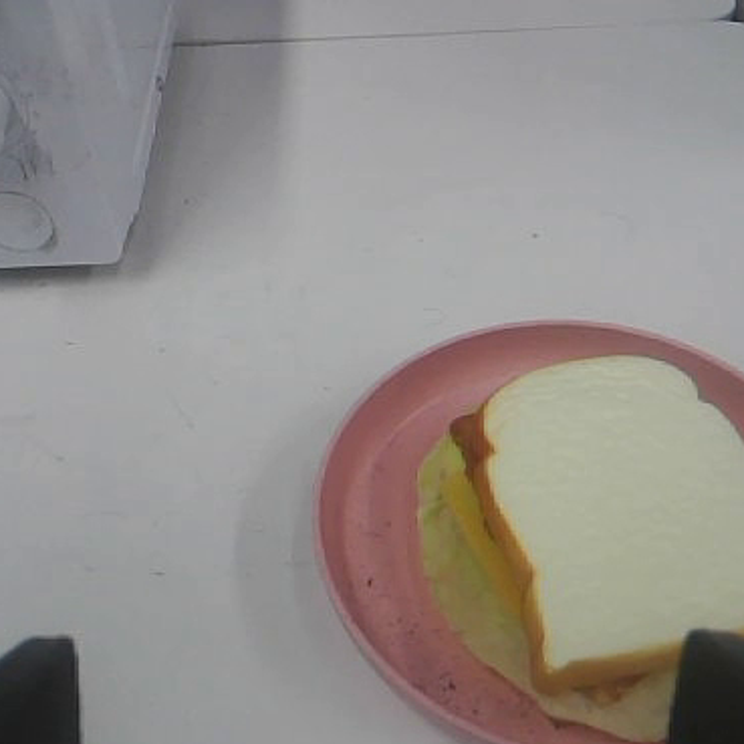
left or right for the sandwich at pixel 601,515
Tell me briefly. For alignment with the sandwich at pixel 601,515, the direction of travel is right.
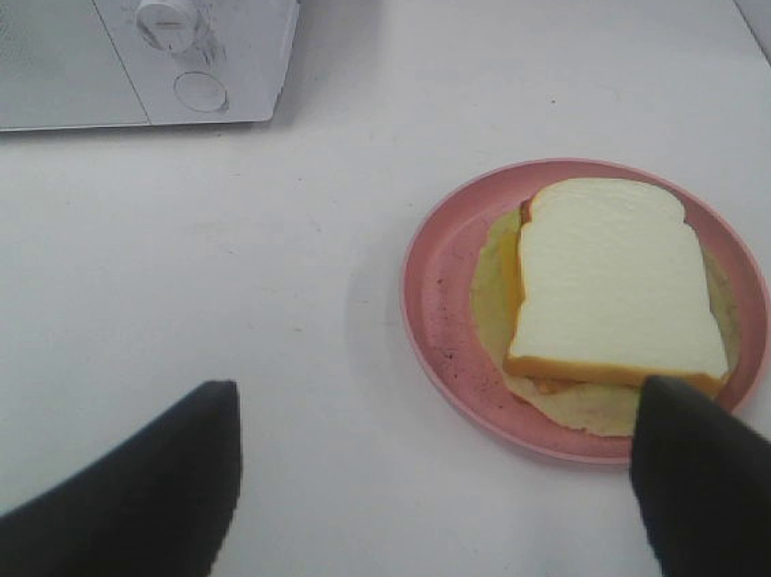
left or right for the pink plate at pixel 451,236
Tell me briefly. For alignment with the pink plate at pixel 451,236, the direction of travel is right.
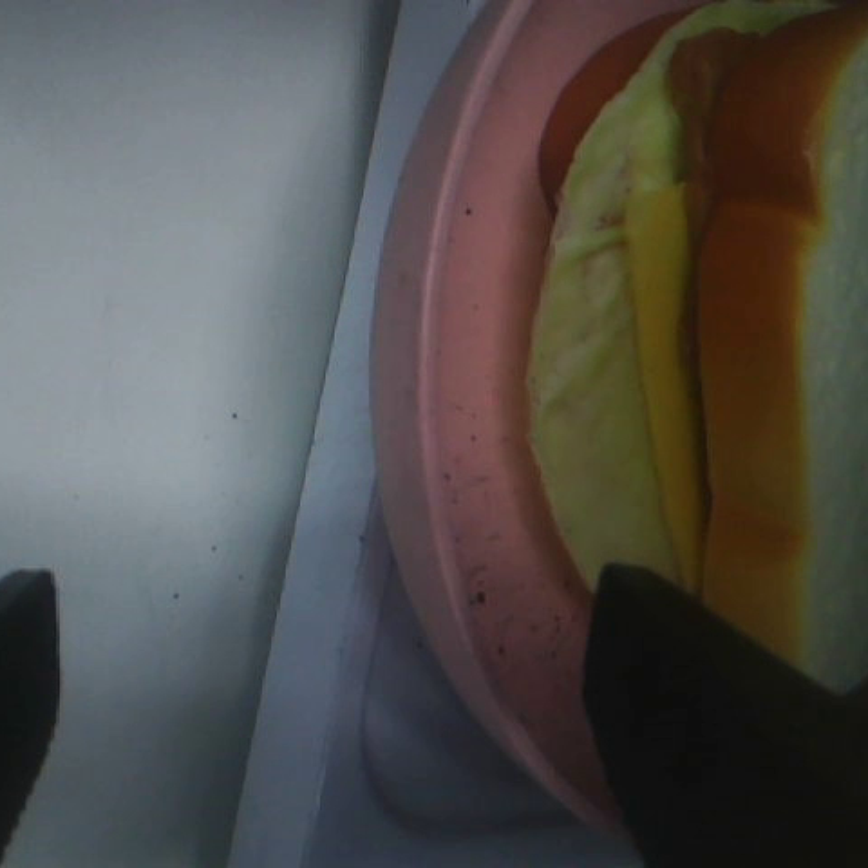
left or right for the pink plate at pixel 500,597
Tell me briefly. For alignment with the pink plate at pixel 500,597, the direction of travel is right.
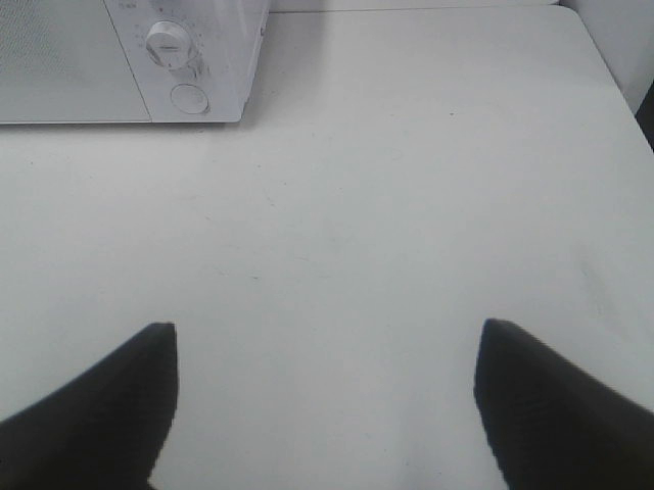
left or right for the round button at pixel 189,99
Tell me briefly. For alignment with the round button at pixel 189,99, the direction of travel is left.
